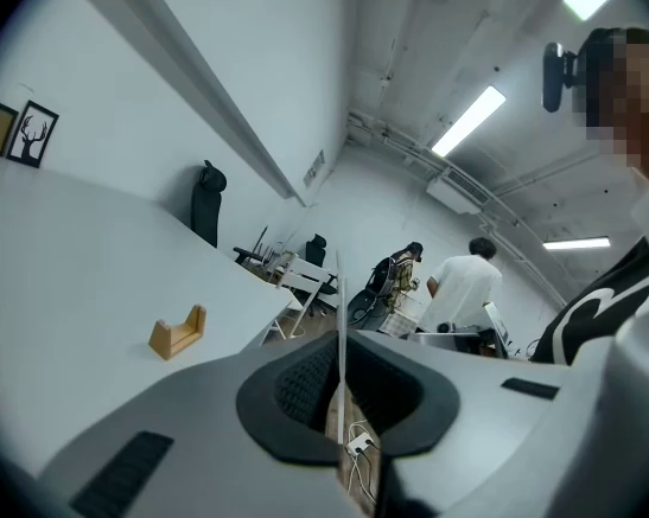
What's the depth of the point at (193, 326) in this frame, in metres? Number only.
0.28
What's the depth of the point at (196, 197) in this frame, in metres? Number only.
0.83
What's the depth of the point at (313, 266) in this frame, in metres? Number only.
1.32
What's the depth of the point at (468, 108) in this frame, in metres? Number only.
0.97
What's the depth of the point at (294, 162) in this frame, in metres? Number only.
1.72
